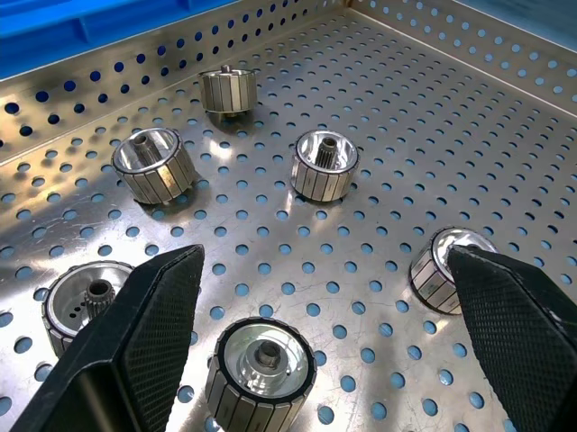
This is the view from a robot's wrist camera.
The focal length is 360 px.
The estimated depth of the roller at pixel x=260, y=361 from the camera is 12.6 centimetres.
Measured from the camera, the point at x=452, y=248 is 10.0 centimetres away.
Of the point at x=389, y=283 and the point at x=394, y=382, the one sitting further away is the point at x=389, y=283.
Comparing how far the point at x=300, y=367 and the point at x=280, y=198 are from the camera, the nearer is the point at x=300, y=367.
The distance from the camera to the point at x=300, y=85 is 26.9 centimetres.
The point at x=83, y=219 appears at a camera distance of 17.5 centimetres.
